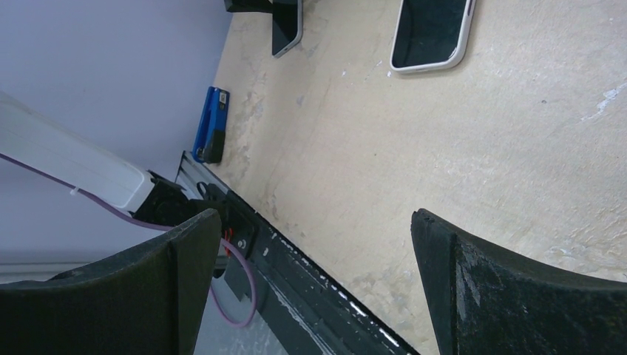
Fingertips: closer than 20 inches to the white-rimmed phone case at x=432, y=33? Yes.
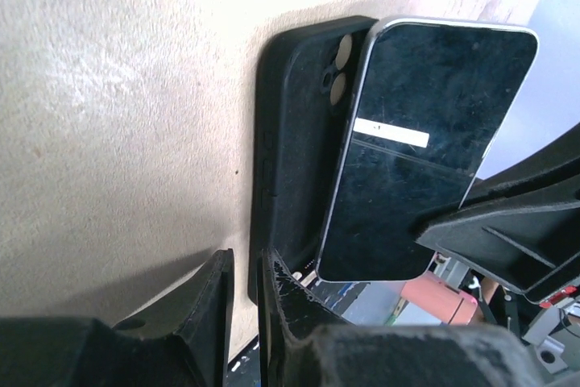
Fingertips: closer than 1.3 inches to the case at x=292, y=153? No.
